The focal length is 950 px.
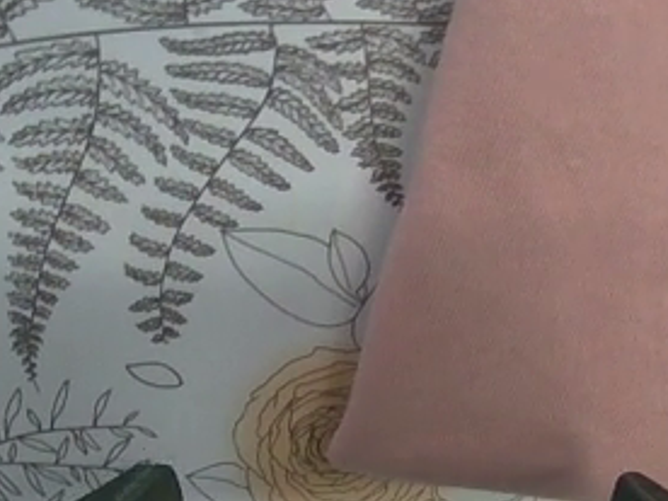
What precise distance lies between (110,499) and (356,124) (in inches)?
2.62

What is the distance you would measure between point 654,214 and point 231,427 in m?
0.080

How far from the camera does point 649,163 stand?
0.153 meters

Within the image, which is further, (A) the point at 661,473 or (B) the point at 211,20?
(A) the point at 661,473

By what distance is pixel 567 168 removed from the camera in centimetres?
15.2

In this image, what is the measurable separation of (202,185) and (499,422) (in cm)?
6.5

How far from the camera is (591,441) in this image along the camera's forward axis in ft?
0.542

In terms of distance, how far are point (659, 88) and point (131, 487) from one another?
0.100 meters

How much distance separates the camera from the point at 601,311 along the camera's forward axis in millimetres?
159

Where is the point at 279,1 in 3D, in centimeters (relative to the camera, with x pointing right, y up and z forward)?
(-0.8, 3.5, 14.3)

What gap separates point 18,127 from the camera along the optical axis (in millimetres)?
146

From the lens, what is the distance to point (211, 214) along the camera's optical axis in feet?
0.500

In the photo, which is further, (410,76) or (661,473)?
(661,473)

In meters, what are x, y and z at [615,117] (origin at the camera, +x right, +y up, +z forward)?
(0.045, 0.021, 0.151)

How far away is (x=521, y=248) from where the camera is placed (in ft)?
0.509

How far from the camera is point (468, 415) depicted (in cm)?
16.3

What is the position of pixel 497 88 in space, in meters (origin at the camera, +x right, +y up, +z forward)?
(0.025, 0.024, 0.148)

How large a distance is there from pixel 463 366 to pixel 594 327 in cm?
2.3

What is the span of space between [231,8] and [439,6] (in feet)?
0.099

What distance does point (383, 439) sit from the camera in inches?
6.43
